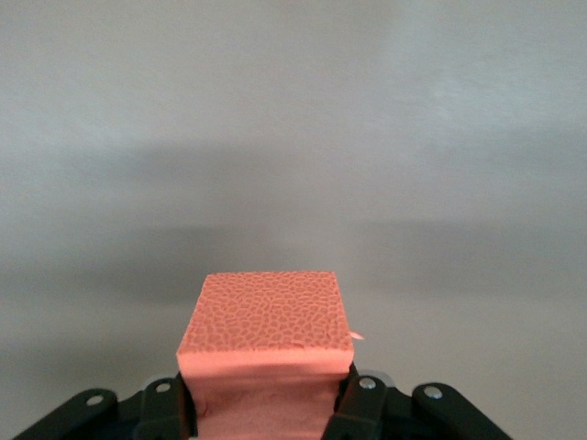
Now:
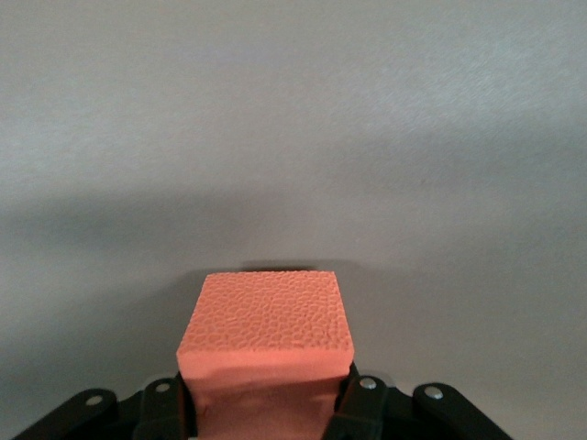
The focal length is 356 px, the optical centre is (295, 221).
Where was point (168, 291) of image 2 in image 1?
[86, 303]
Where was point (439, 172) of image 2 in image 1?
[237, 263]
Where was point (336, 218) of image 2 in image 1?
[180, 278]
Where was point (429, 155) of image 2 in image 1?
[232, 253]
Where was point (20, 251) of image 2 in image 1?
[7, 271]
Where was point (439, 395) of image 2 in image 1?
on the gripper
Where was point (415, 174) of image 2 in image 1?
[224, 262]
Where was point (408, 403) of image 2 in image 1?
on the gripper
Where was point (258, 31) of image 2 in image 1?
[141, 179]
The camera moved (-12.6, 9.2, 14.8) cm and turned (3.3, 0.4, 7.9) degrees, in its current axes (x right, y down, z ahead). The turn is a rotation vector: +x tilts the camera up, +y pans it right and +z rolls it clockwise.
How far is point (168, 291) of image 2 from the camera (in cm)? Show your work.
In image 1: (86, 303)
Lens distortion: small
Without the rotation = (86, 303) rotated by (-3.3, -0.4, -7.9) degrees = (94, 354)
Disparity in x = 94 - 168 = -74 px
Pixels from centre = 94 - 295 = -201 px
Depth = (focal length * move right - pixels from centre * move ahead) / disparity = (356 * (-12.6) - (-201) * 14.8) / (-74) = (-4485.6 - (-2974.8)) / (-74) = -1510.8 / (-74) = 20.4 cm
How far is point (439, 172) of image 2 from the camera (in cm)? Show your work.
In image 1: (237, 263)
Lens distortion: small
Without the rotation = (237, 263) rotated by (-3.3, -0.4, -7.9) degrees = (242, 292)
Disparity in x = 242 - 439 = -197 px
Pixels from centre = 242 - 295 = -53 px
Depth = (focal length * move right - pixels from centre * move ahead) / disparity = (356 * (-12.6) - (-53) * 14.8) / (-197) = (-4485.6 - (-784.4)) / (-197) = -3701.2 / (-197) = 18.8 cm
